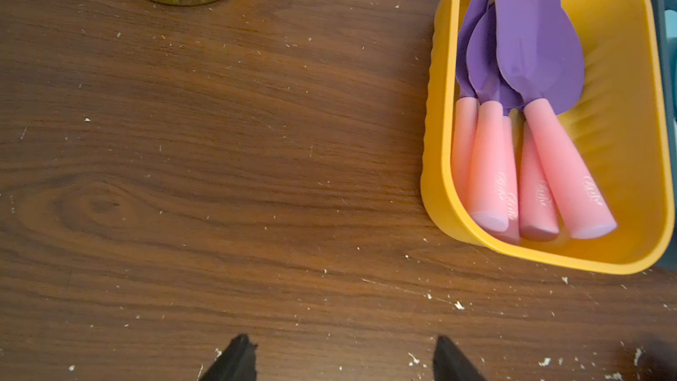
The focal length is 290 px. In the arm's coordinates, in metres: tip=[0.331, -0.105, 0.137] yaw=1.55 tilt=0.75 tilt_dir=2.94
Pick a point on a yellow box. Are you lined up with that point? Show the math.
Yellow box: pixel (630, 98)
Where the gripper would land if it went straight down: (310, 287)
Offset right in the image ~ 0.248 m
Offset up in the image ~ 0.134 m
Image right, in the arm's axes = (cos(yaw), sin(yaw)) = (cos(1.55), sin(1.55)) = (0.021, 1.000)
Image up, in the arm's axes = (-sin(yaw), cos(yaw)) = (-1.000, 0.021)
Move = offset right * image right + offset up * image up = 0.248 * (0.021, 1.000) + 0.134 * (-1.000, 0.021) = (-0.129, 0.251) m
New position = tip + move = (0.331, -0.105) + (-0.129, 0.251) = (0.202, 0.146) m
Length of the move = sqrt((-0.129)**2 + 0.251**2) = 0.282 m
Lined up (within 0.02 m)? 0.282 >= 0.02, so no
